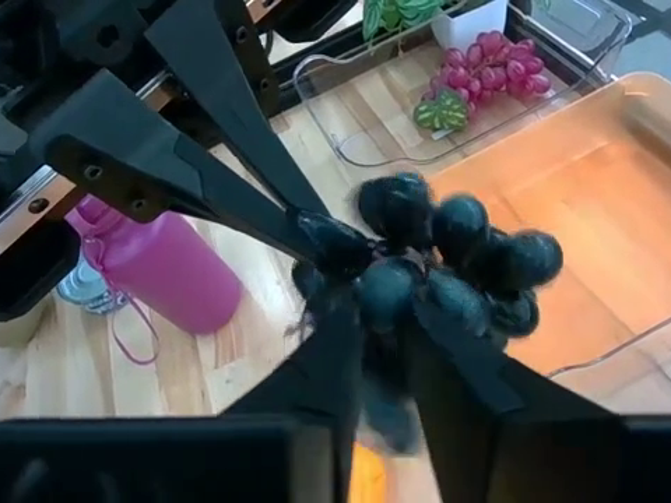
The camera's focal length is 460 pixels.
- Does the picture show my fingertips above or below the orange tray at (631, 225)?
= below
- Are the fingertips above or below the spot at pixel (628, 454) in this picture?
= above
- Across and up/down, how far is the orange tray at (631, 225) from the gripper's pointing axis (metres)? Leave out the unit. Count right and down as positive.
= [0.222, 0.058]
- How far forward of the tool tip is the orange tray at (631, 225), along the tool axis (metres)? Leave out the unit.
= 0.258
